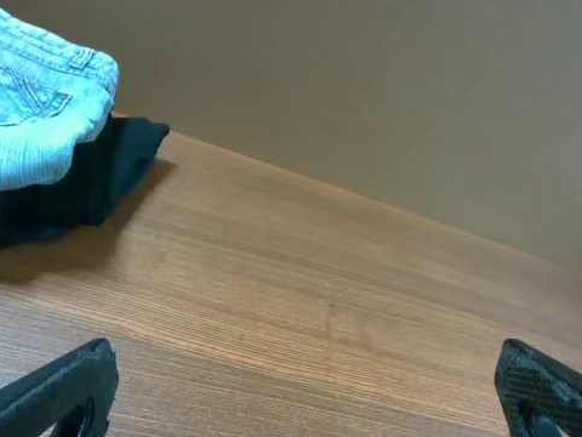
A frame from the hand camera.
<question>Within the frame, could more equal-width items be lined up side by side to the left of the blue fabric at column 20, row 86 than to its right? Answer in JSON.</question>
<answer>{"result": "no"}</answer>
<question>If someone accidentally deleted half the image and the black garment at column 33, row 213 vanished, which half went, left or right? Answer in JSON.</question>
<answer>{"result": "left"}</answer>
